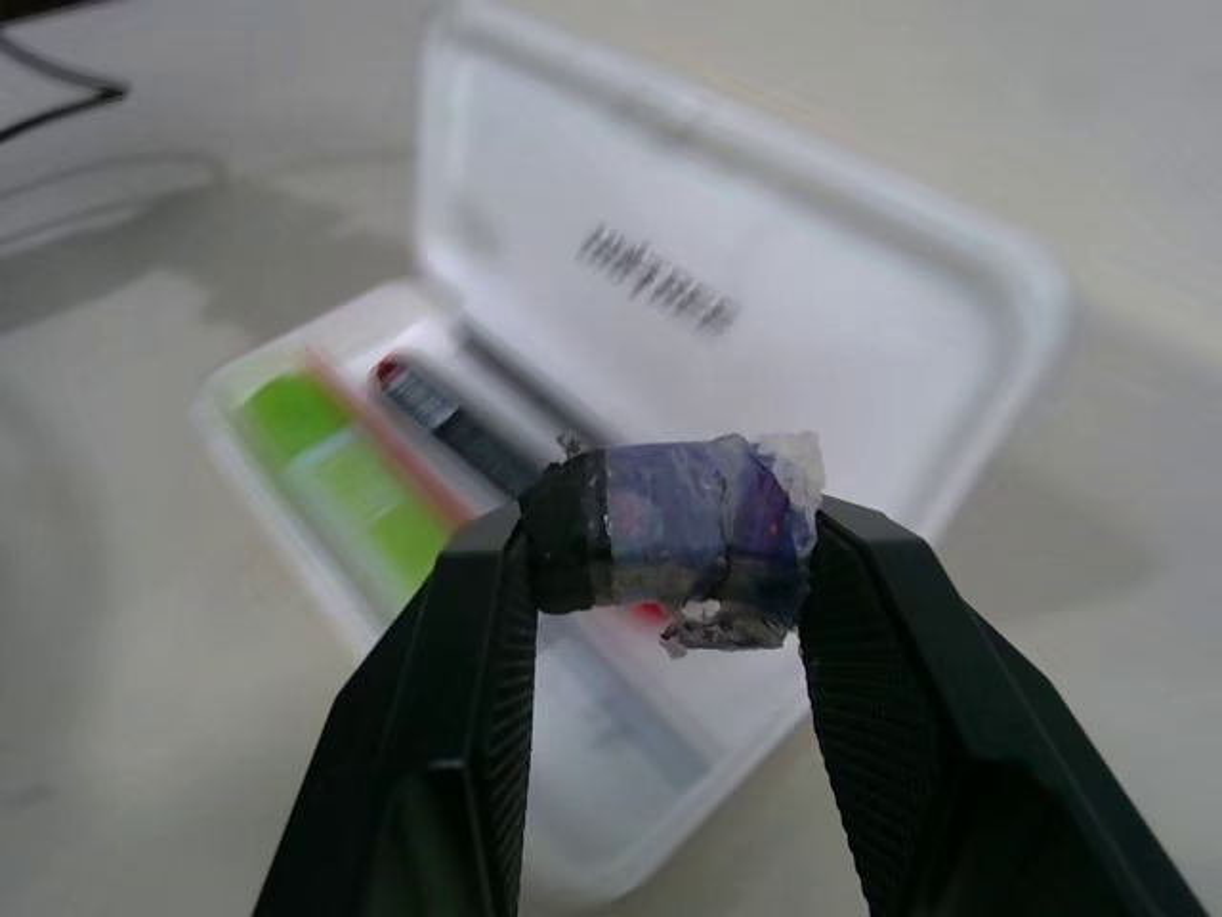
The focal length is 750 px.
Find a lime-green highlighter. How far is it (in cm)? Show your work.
Position in the image: (379, 526)
Edges: (305, 521), (382, 452)
Apparent span = √((382 − 305)² + (521 − 452)²) = 103 px
Actual span ≈ 2.8 cm
Distance from the camera = focal length × actual span / apparent span = 750 × 2.8 / 103 = 20.4 cm
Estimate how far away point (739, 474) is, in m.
0.084
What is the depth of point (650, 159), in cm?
18.3
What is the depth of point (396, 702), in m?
0.064
